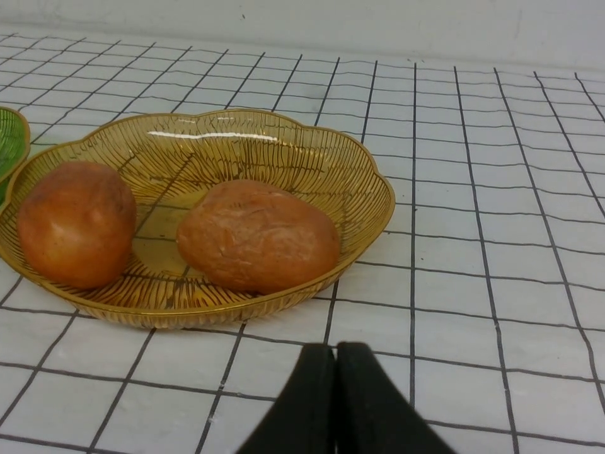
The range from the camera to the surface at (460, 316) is thirty-four centimetres.
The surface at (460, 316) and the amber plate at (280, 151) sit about twenty centimetres from each other.
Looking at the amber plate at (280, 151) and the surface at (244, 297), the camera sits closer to the surface at (244, 297).
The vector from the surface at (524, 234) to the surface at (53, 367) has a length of thirty-two centimetres.
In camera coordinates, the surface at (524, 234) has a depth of forty-one centimetres.
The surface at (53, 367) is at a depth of thirty centimetres.
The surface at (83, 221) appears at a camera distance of thirty-two centimetres.
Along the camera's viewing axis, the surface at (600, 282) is thirty-six centimetres out.
